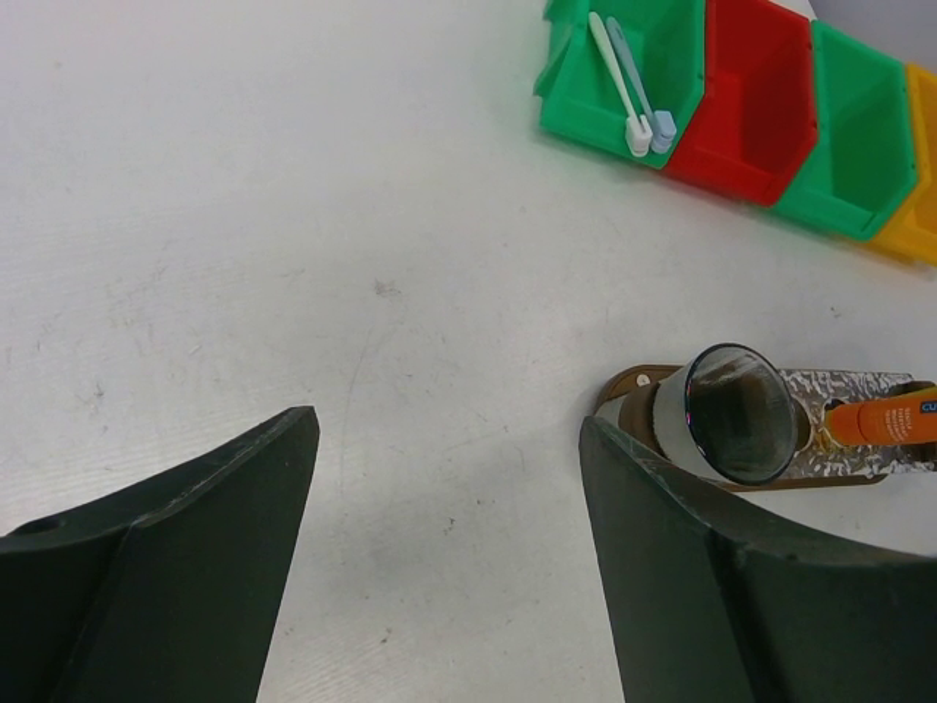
Input: What's the straight-line gap from fingertip to the white toothbrush near 639,135? (in centimeters) Use a full sentence.
Output: The white toothbrush near 639,135 lies roughly 39.6 centimeters from the fingertips.
Input: Which way is the orange toothpaste tube from the gripper, left or right? Use a full sentence.
Output: The lateral correction needed for the orange toothpaste tube is to the right.
Input: Does the TCP fall short of the orange toothpaste tube after 30 centimeters along its heading? Reply YES or NO.
Output: NO.
